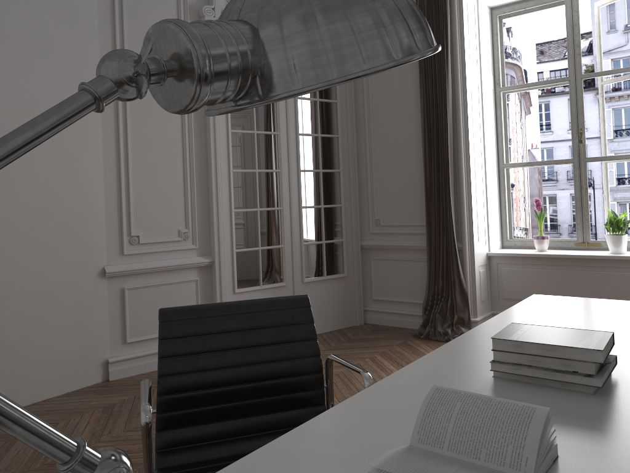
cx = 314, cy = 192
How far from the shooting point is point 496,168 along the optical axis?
522cm

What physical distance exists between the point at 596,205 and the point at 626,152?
2.57ft

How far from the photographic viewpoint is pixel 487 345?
1704 millimetres

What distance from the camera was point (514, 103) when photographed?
7823 mm

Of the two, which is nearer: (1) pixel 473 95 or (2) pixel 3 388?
(2) pixel 3 388

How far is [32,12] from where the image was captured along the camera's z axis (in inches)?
142

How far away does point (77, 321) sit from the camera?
3757 millimetres

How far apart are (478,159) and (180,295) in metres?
2.82

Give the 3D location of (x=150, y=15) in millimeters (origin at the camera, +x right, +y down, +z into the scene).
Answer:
(-1276, -1368, 4217)

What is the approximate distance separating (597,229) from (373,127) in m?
3.96

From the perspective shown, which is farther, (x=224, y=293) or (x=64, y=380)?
(x=224, y=293)

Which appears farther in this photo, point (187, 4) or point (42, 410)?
point (187, 4)

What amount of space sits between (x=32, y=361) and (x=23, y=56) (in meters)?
1.98

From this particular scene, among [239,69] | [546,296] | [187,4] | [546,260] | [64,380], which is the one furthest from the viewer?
[546,260]

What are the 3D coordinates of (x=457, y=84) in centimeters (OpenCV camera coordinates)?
(124, -94, 474)

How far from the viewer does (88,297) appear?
3826 millimetres

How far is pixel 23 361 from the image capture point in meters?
3.46

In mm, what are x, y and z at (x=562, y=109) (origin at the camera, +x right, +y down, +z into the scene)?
(3435, -1150, 7542)

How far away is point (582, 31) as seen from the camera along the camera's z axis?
7.39m

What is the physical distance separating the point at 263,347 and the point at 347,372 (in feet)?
7.80

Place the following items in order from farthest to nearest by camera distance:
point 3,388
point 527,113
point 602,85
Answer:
1. point 527,113
2. point 602,85
3. point 3,388

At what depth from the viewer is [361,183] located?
5418 millimetres

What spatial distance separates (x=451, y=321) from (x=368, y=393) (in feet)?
11.6
